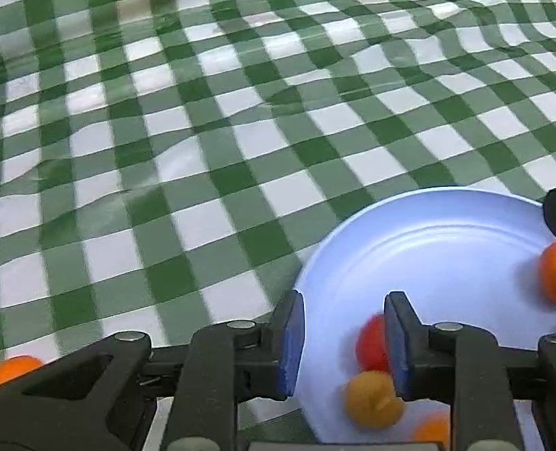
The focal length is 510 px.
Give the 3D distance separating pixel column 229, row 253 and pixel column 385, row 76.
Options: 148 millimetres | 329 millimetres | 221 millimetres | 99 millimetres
221 millimetres
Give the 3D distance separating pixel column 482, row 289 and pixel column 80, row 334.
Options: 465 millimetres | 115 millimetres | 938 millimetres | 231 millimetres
231 millimetres
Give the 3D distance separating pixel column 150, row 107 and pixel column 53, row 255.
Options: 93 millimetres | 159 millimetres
159 millimetres
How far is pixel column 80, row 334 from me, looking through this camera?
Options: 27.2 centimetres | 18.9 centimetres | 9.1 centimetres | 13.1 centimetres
27.2 centimetres
